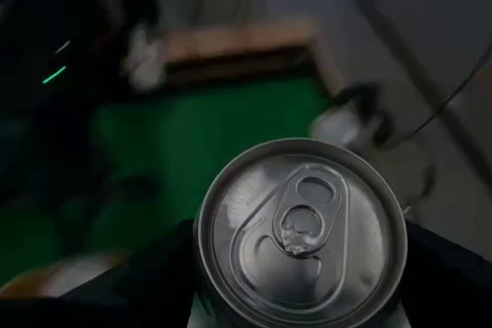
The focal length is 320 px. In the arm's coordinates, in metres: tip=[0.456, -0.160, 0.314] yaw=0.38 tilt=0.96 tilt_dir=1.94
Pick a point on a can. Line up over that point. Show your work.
Can: at (301, 226)
Where the gripper would land: (285, 233)
Offset right in the image ≈ 0.002 m
Offset up in the image ≈ -0.009 m (measured in the arm's xy plane; from this camera angle, the point appears above the landing spot)
Image right, in the arm's axes = (cos(yaw), sin(yaw)) = (cos(0.38), sin(0.38)) = (0.929, 0.371)
Image up, in the arm's axes = (-sin(yaw), cos(yaw)) = (-0.371, 0.929)
Move = offset right × image right + offset up × image up = 0.002 × (0.929, 0.371) + (-0.009) × (-0.371, 0.929) = (0.005, -0.008) m
Goal = tip + move = (0.456, -0.160) + (0.005, -0.008) = (0.461, -0.168) m
Length of the move = √(0.005² + (-0.008)²) = 0.009 m
Lined up to begin with (within 0.02 m)? 0.009 < 0.02, so yes
